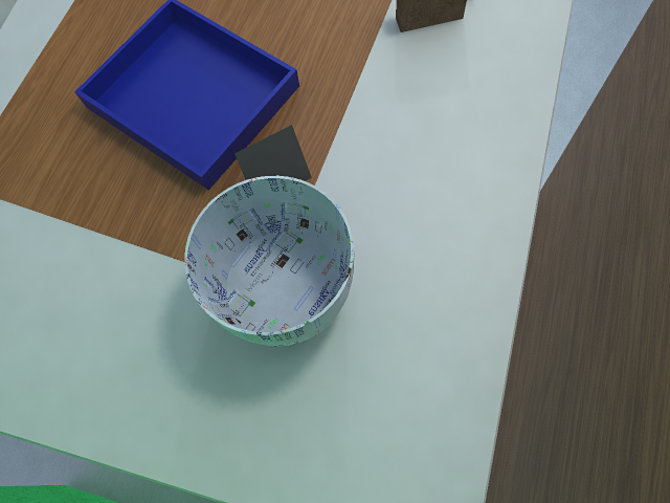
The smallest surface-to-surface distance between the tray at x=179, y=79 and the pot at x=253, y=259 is 68 millimetres.
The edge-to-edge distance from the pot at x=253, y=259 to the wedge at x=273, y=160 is 33 millimetres.
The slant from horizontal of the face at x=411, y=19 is 90 degrees.
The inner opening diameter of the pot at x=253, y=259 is 138 millimetres.
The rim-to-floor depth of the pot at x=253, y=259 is 90 millimetres.
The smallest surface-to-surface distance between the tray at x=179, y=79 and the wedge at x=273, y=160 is 28 millimetres.
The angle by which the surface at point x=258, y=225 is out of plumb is 15 degrees.
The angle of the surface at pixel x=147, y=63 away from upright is 90 degrees.
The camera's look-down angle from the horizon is 69 degrees.
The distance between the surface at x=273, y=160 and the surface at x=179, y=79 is 179 millimetres.
